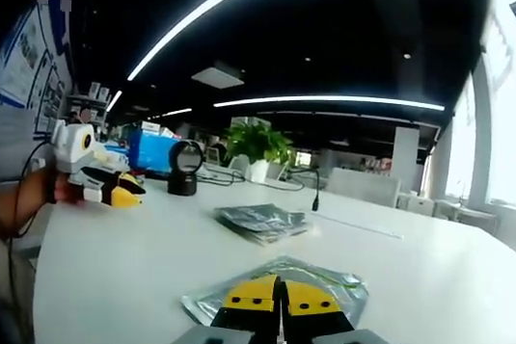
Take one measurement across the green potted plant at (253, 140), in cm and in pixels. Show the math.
True span: about 25.5 cm
Endpoints: (238, 123), (271, 161)
Span in pixels = sqrt((271 - 238)^2 + (161 - 123)^2) = 50 px
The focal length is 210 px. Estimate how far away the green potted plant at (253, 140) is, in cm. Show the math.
Depth = focal length * true span / span in pixels = 210 * 25.5 / 50 = 107.1 cm
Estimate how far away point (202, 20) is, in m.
2.143
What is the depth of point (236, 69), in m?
3.707
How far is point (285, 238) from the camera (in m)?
0.320
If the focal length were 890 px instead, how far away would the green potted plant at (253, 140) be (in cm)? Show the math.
Depth = focal length * true span / span in pixels = 890 * 25.5 / 50 = 453.9 cm
